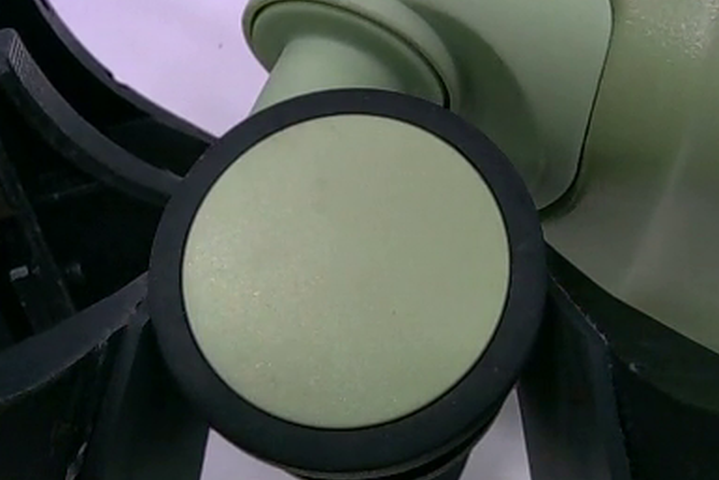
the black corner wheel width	5.3 centimetres.
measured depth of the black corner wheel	9.7 centimetres.
